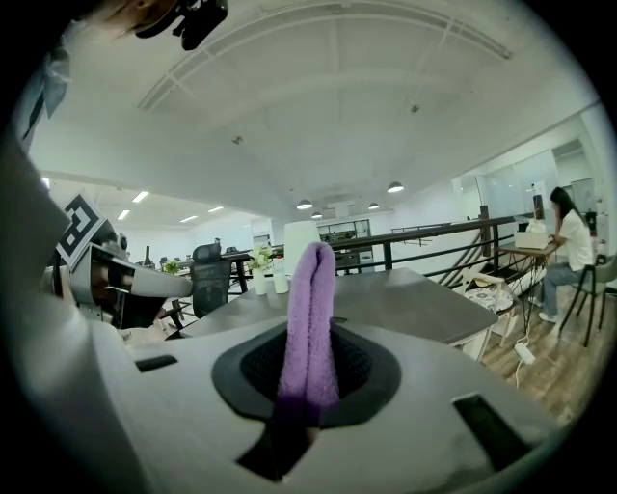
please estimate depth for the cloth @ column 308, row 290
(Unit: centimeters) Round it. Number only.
9
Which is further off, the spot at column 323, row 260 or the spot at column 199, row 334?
spot at column 199, row 334
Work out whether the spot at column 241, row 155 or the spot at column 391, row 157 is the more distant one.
spot at column 391, row 157
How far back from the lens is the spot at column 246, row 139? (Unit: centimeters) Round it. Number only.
254
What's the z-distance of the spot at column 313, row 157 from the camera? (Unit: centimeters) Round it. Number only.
363
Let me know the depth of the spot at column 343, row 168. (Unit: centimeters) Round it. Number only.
428
